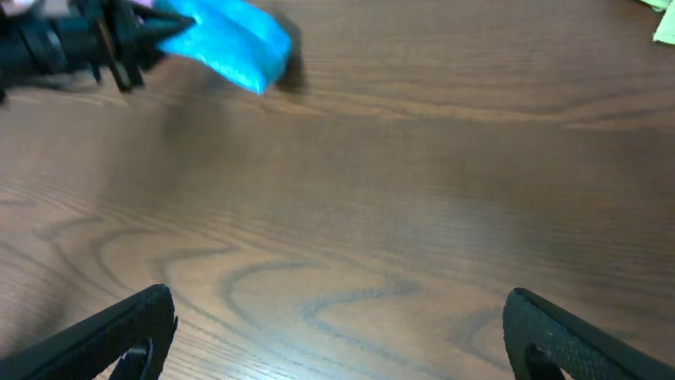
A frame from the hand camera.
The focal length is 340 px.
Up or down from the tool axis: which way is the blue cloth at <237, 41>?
Move the gripper up.
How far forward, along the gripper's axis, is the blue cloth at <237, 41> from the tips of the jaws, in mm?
348 millimetres along the approach axis.
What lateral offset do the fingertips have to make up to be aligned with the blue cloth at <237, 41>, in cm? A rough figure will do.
11 centimetres to the left, more or less.
